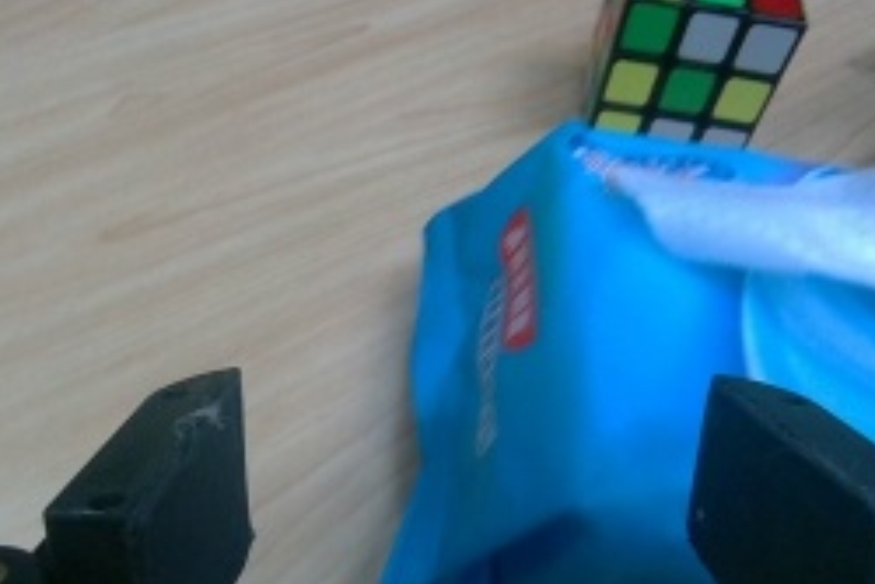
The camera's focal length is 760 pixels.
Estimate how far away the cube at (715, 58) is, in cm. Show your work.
Actual size ≈ 5.9 cm
Endpoints: (597, 44), (785, 67)
Size in pixels = sqrt((785 - 597)^2 + (67 - 44)^2) = 189 px
Distance from the camera = focal length * actual size / size in pixels = 760 * 5.9 / 189 = 23.7 cm
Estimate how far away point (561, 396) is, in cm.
14.4
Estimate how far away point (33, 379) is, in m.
0.20
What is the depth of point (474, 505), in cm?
15.3
